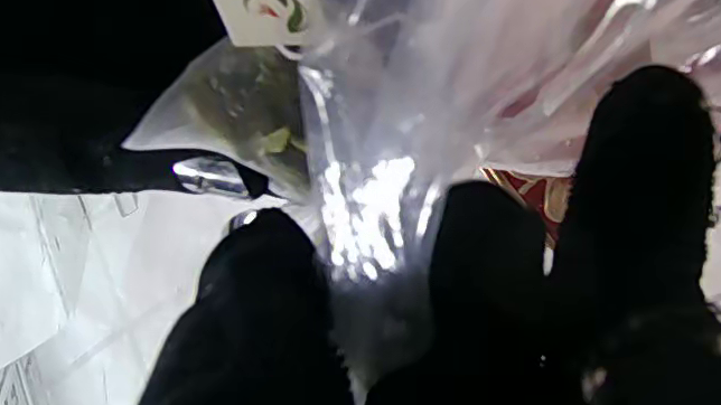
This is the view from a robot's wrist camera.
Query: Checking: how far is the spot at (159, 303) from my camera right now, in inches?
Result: 23.6 in.
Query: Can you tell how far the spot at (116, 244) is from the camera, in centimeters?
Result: Roughly 62.8 cm from the viewpoint.
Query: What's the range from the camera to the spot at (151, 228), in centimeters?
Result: 62.1 cm, roughly.
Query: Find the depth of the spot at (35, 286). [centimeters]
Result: Its depth is about 64.5 cm.
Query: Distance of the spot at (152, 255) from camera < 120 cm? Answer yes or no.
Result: yes
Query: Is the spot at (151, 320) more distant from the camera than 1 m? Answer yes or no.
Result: no
